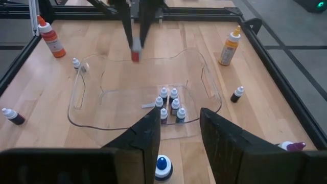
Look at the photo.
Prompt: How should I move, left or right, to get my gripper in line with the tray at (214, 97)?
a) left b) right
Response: b)

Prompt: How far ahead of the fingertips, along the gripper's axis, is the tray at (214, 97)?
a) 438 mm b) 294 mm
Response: b)

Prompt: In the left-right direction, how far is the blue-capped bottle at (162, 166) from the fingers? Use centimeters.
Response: 1.2 cm to the left.

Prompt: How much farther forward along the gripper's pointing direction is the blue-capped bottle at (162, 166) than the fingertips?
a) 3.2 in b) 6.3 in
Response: a)

